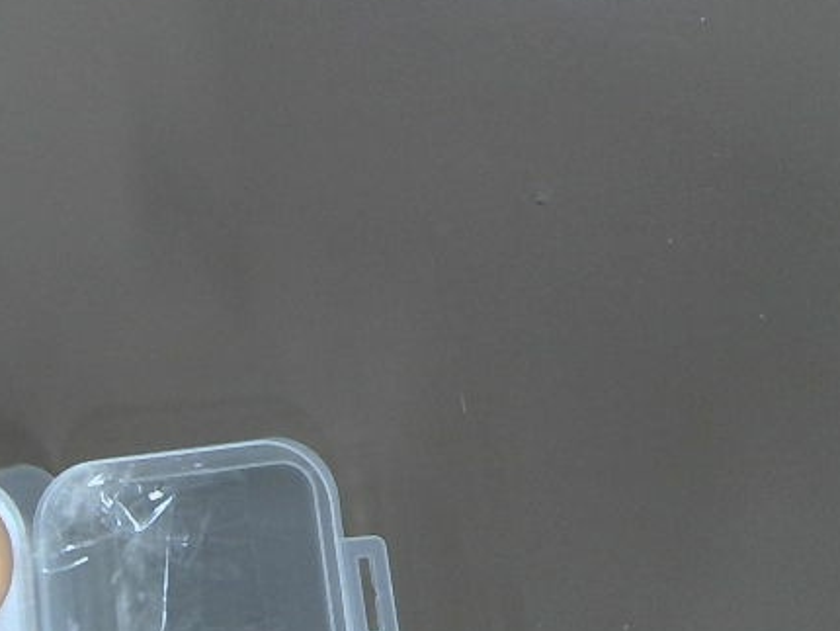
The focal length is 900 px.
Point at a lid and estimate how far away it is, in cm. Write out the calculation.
Location: (184, 561)
Edge pixels: (34, 556), (385, 556)
Size in pixels = 385 - 34 = 351 px
Physical size ~ 11.7 cm
Distance from the camera = focal length * physical size / size in pixels = 900 * 11.7 / 351 = 30.0 cm
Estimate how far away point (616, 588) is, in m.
0.29
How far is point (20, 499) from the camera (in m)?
0.30
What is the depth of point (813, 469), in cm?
28.1
